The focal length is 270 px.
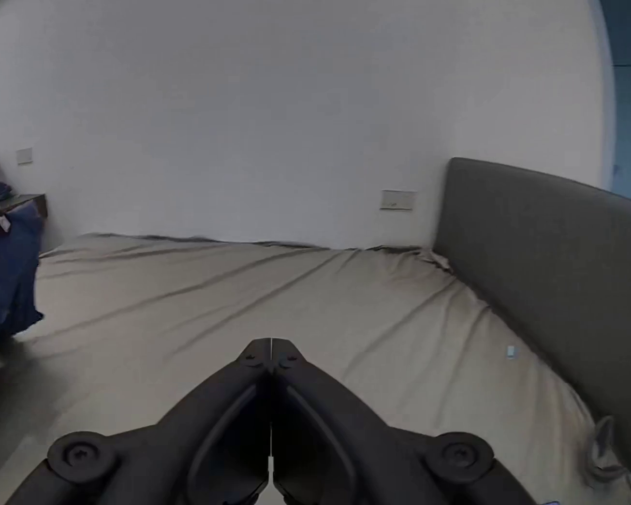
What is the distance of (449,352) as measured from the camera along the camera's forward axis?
2.284 feet

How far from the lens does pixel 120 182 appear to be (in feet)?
3.621

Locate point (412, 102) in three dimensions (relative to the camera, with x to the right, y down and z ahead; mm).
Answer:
(491, -695, 1147)

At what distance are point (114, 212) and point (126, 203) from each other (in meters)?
0.098

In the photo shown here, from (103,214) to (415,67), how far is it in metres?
1.770

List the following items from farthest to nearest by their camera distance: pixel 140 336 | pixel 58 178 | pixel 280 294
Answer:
pixel 58 178 > pixel 280 294 > pixel 140 336

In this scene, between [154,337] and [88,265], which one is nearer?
[154,337]

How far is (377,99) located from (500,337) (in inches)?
42.61

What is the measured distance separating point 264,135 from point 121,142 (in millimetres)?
724

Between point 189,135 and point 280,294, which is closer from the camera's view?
point 280,294

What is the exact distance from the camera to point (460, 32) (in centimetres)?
101.0

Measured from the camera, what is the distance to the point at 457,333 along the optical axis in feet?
2.539

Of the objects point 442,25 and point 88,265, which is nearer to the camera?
point 88,265

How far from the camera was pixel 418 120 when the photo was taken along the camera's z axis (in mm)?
1183

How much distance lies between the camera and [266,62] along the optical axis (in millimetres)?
1002

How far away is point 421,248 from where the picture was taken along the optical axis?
4.612 feet

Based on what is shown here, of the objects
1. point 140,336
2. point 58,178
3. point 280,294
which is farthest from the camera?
point 58,178

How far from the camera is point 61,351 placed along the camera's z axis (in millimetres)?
468

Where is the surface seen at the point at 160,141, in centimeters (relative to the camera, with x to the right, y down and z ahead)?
(-71.0, -51.5, 106.5)

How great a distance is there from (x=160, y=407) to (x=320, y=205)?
1055 mm

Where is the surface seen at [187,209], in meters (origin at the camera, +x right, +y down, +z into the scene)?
(-0.612, -0.204, 1.208)

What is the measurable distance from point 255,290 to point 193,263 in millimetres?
322

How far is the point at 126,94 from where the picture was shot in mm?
941
